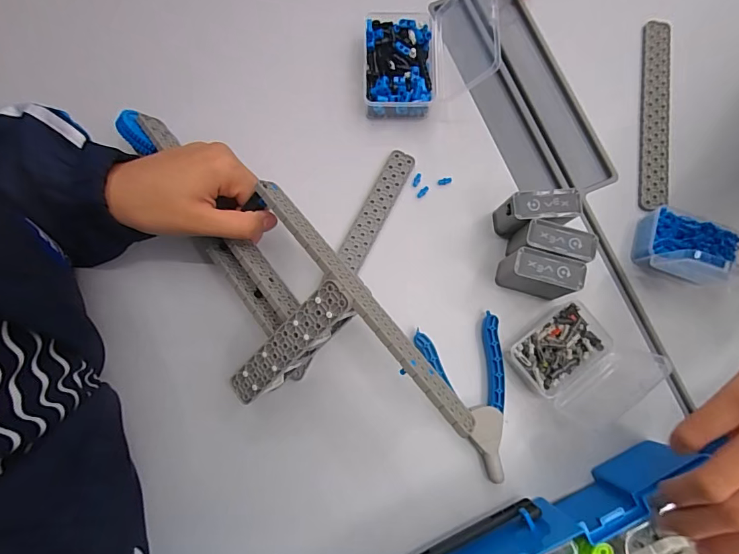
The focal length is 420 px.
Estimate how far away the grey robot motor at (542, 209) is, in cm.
36.0
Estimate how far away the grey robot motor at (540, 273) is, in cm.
35.2
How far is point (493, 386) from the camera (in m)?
0.34
